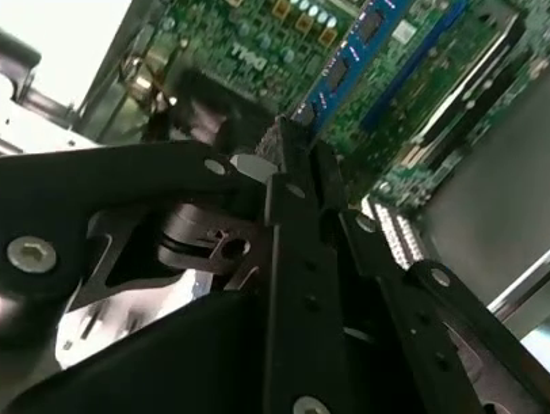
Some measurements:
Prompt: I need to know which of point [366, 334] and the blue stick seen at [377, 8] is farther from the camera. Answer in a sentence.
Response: Measured from the camera, the farther of point [366, 334] and the blue stick seen at [377, 8] is the blue stick seen at [377, 8].

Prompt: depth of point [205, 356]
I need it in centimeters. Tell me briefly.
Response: The z-distance from the camera to point [205, 356] is 7.4 centimeters.

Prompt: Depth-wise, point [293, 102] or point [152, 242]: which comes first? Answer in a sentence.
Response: The nearer to the camera, of point [293, 102] and point [152, 242], is point [152, 242].

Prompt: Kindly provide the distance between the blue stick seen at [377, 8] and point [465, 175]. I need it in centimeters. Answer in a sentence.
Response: Point [465, 175] lies at a distance from the blue stick seen at [377, 8] of about 27.5 centimeters.

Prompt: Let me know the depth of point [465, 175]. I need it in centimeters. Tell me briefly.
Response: The camera is separated from point [465, 175] by 40.3 centimeters.

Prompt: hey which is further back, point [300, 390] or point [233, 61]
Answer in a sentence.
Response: Seen from the camera, of point [300, 390] and point [233, 61] the further one is point [233, 61].

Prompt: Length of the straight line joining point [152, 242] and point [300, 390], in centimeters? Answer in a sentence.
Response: The vector from point [152, 242] to point [300, 390] has a length of 5.0 centimeters.

